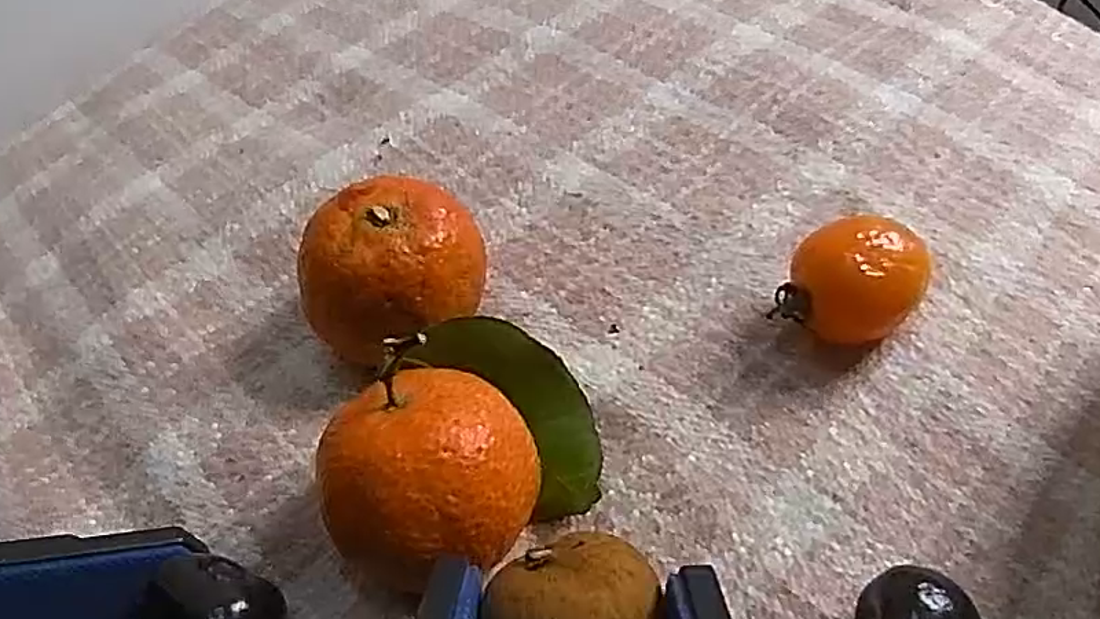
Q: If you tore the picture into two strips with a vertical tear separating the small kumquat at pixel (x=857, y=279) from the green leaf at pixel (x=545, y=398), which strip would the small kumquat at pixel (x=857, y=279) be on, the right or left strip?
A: right
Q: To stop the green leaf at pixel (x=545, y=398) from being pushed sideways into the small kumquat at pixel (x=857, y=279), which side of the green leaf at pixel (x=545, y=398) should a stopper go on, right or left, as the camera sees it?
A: right
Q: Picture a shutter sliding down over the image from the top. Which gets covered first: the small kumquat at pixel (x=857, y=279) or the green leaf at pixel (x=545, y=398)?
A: the small kumquat
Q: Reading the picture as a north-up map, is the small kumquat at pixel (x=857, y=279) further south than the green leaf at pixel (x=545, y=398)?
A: no
